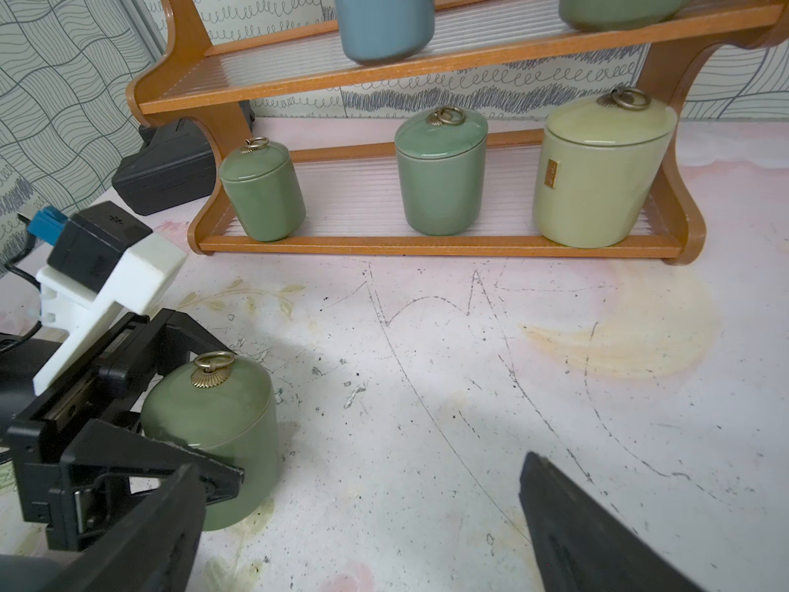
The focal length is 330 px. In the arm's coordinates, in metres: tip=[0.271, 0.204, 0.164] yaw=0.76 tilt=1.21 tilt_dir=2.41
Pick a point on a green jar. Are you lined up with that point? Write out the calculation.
Green jar: pixel (441, 139)
Going straight down, the gripper lands at: (409, 553)
Offset right in the picture: about 0.059 m
Offset up in the picture: about 0.242 m
Picture right, in the arm's axes = (cos(yaw), sin(yaw)) = (cos(0.76), sin(0.76)) = (0.725, 0.689)
Picture up, in the arm's axes = (-sin(yaw), cos(yaw)) = (-0.689, 0.725)
Move = offset right * picture right + offset up * picture up = 0.059 * (0.725, 0.689) + 0.242 * (-0.689, 0.725) = (-0.124, 0.216) m
Goal = tip + move = (0.271, 0.204) + (-0.124, 0.216) = (0.147, 0.420) m
Distance to move = sqrt((-0.124)^2 + 0.216^2) = 0.249 m
Lined up (within 0.02 m)? 0.249 >= 0.02, so no
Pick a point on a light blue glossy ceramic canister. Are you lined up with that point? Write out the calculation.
Light blue glossy ceramic canister: pixel (385, 29)
Going straight down, the gripper lands at: (409, 553)
Offset right in the picture: about 0.025 m (as if seen from straight overhead; perspective puts the point's pixel left of the landing spot)
Offset up in the picture: about 0.257 m
Picture right, in the arm's axes = (cos(yaw), sin(yaw)) = (cos(0.76), sin(0.76)) = (0.725, 0.689)
Picture up, in the arm's axes = (-sin(yaw), cos(yaw)) = (-0.689, 0.725)
Move = offset right * picture right + offset up * picture up = 0.025 * (0.725, 0.689) + 0.257 * (-0.689, 0.725) = (-0.159, 0.204) m
Goal = tip + move = (0.271, 0.204) + (-0.159, 0.204) = (0.112, 0.408) m
Distance to move = sqrt((-0.159)^2 + 0.204^2) = 0.259 m
Lined up (within 0.02 m)? 0.259 >= 0.02, so no
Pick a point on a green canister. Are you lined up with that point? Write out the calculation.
Green canister: pixel (207, 409)
Going straight down, the gripper lands at: (409, 553)
Offset right in the picture: about -0.101 m
Offset up in the picture: about 0.053 m
Picture right, in the arm's axes = (cos(yaw), sin(yaw)) = (cos(0.76), sin(0.76)) = (0.725, 0.689)
Picture up, in the arm's axes = (-sin(yaw), cos(yaw)) = (-0.689, 0.725)
Move = offset right * picture right + offset up * picture up = -0.101 * (0.725, 0.689) + 0.053 * (-0.689, 0.725) = (-0.110, -0.031) m
Goal = tip + move = (0.271, 0.204) + (-0.110, -0.031) = (0.161, 0.173) m
Distance to move = sqrt((-0.110)^2 + (-0.031)^2) = 0.114 m
Lined up (within 0.02 m)? 0.114 >= 0.02, so no
